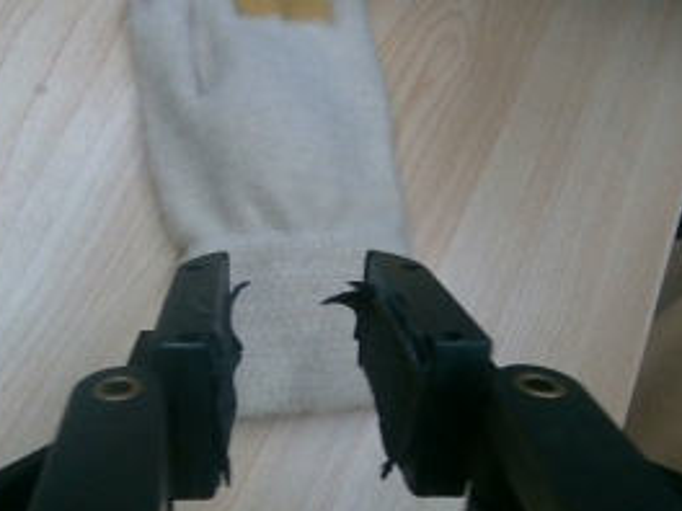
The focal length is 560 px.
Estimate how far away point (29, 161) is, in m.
0.185
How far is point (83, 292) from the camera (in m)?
0.175
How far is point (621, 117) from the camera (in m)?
0.238
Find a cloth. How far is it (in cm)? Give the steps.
Location: (262, 91)
Opposite edges: (163, 216), (396, 183)
Span in pixels = sqrt((396 - 163)**2 + (216 - 183)**2) = 235 px
Physical span ~ 7.9 cm
Distance from the camera = focal length * physical span / span in pixels = 560 * 7.9 / 235 = 18.8 cm
